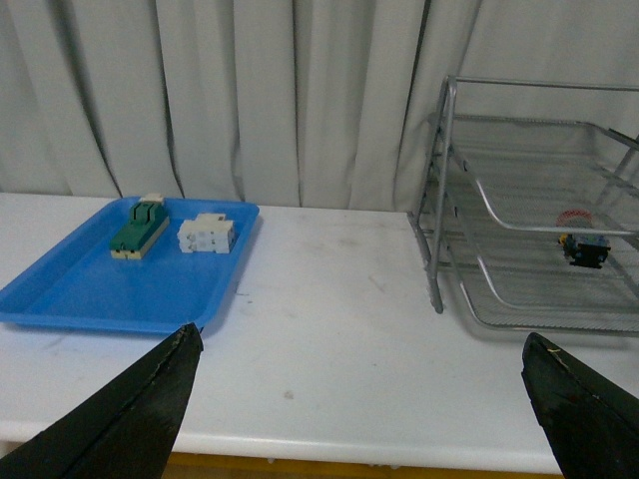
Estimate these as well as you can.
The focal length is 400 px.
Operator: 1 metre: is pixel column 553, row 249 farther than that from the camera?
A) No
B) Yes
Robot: A
